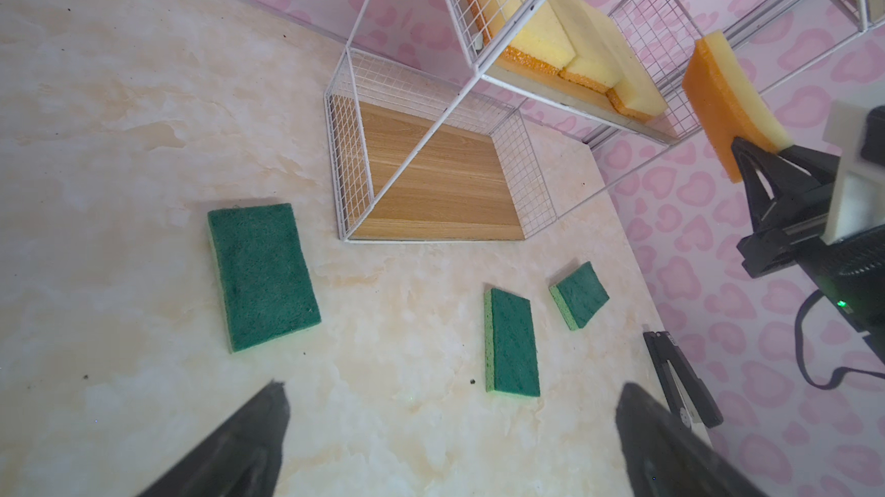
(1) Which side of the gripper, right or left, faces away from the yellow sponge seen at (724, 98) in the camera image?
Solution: left
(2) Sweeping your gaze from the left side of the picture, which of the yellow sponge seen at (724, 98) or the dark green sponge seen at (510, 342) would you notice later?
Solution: the yellow sponge
